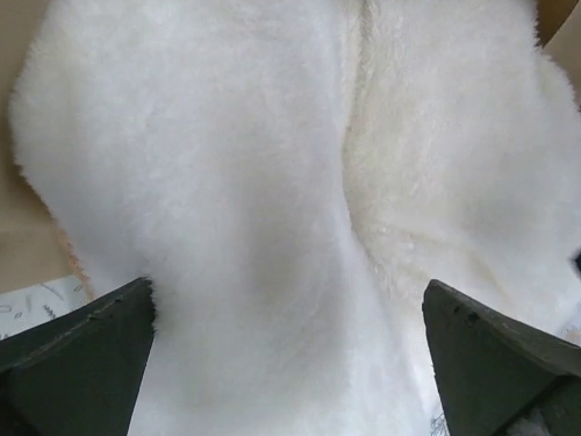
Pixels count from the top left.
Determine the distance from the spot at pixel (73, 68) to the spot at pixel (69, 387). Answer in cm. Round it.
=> About 9 cm.
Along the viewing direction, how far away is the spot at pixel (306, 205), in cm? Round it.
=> About 17 cm.
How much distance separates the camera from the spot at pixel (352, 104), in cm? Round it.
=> About 23 cm.
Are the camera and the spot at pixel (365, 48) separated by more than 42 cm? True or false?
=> False.
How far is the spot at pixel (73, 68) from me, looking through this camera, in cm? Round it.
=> About 14 cm.
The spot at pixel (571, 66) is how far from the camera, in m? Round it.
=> About 0.24 m.
